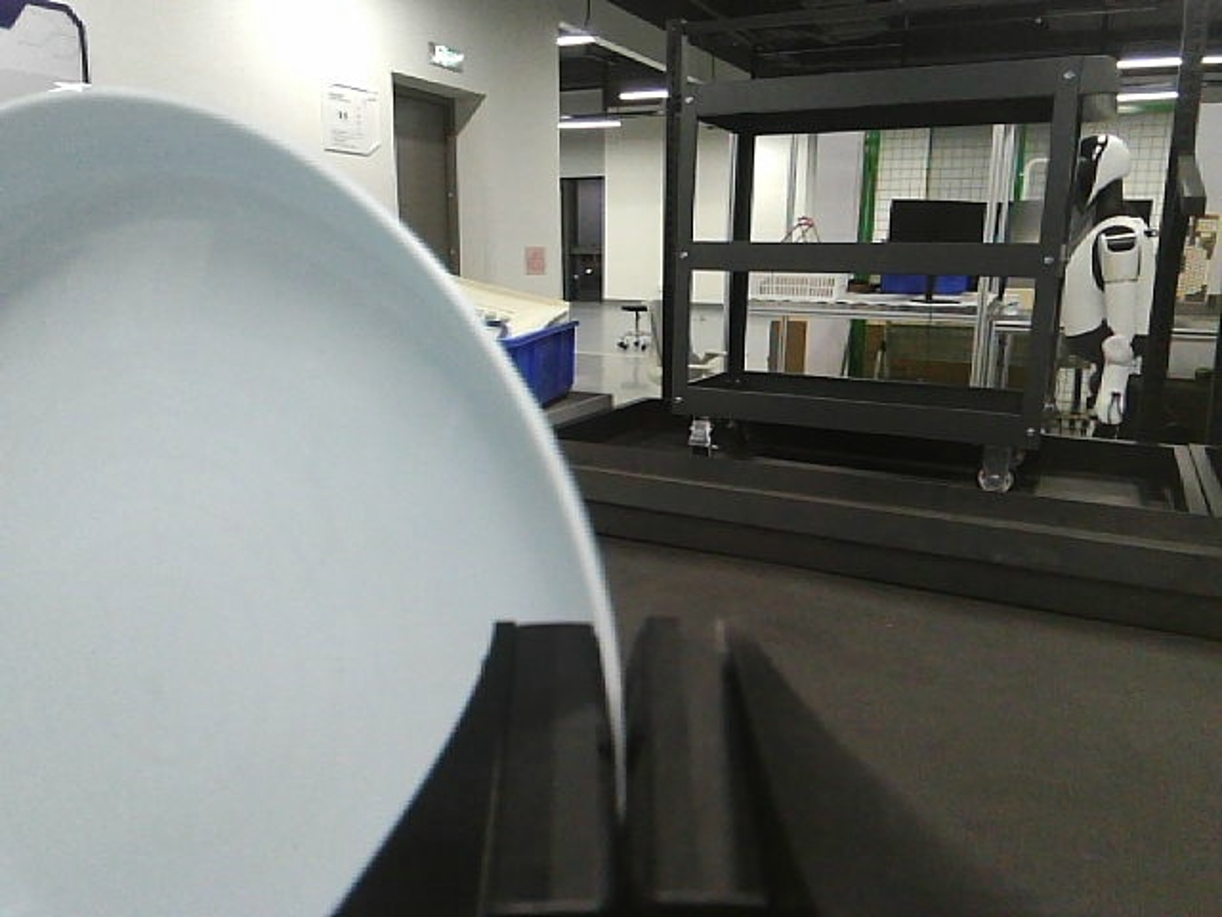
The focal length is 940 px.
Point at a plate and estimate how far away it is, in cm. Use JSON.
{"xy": [287, 486], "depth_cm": 17.0}
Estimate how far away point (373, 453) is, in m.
0.163
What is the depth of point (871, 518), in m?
1.025
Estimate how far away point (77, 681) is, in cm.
17.3
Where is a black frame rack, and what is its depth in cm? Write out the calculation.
Location: (1058, 90)
Endpoints: (666, 221), (1066, 254)
Size in the image = sqrt((1066 - 666)^2 + (254 - 221)^2) = 401 px
Real size: about 71.5 cm
Depth = focal length * real size / size in the image = 940 * 71.5 / 401 = 167.6 cm
